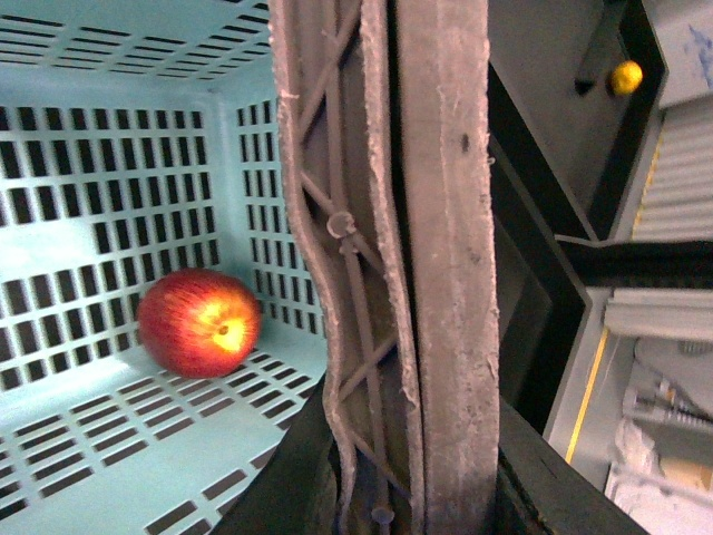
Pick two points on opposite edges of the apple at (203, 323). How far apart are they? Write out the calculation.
Actual size ~ 8.0 cm
Endpoints: (138, 323), (260, 323)
Apparent size = 260 - 138 = 122 px
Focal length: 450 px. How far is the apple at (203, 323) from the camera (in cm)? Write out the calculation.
Distance from the camera = focal length * actual size / apparent size = 450 * 8.0 / 122 = 29.5 cm
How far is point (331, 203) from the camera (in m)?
0.072
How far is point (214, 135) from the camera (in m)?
0.329
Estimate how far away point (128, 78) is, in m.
0.279
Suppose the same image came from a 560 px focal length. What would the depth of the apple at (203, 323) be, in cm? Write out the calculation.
Distance from the camera = focal length * actual size / apparent size = 560 * 8.0 / 122 = 36.7 cm
